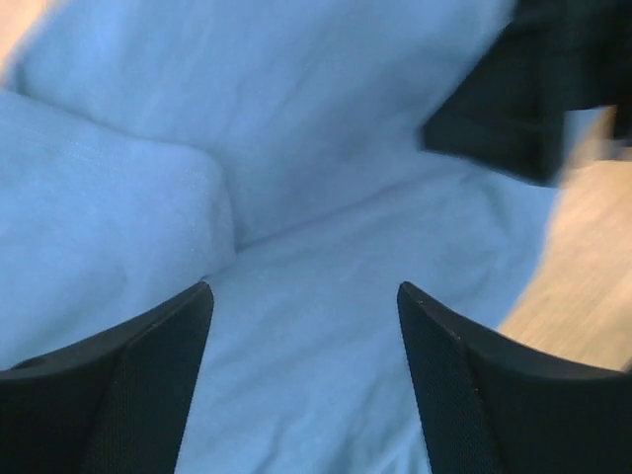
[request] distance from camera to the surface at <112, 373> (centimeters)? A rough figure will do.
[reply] 8 centimeters.
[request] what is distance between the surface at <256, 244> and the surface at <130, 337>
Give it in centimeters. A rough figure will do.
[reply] 17 centimeters.
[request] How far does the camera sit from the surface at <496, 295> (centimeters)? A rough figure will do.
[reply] 31 centimeters.
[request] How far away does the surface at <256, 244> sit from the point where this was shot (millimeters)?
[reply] 257 millimeters.
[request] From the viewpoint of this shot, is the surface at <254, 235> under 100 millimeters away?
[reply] No.
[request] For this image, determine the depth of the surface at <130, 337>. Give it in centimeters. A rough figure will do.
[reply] 9 centimeters.
